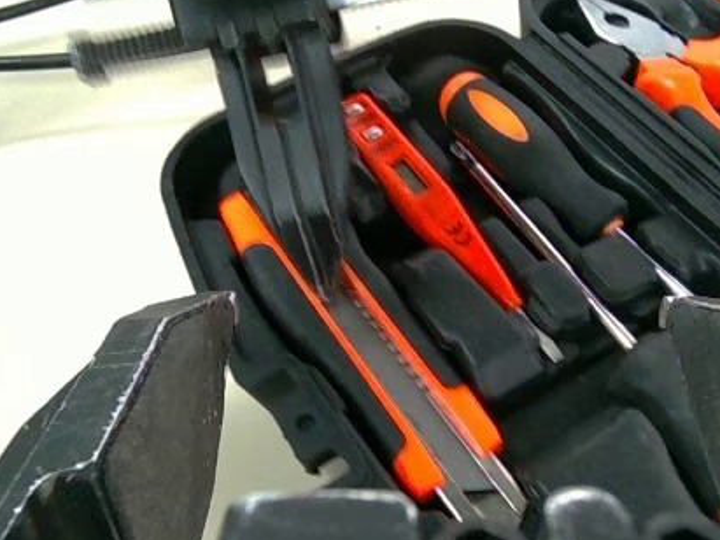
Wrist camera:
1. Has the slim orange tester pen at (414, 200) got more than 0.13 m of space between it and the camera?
Yes
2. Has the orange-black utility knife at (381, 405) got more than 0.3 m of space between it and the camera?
No
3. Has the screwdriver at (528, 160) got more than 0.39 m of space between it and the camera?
No
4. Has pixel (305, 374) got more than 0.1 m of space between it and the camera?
Yes
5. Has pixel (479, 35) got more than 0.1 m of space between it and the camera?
Yes
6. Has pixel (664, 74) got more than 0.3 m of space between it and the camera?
No
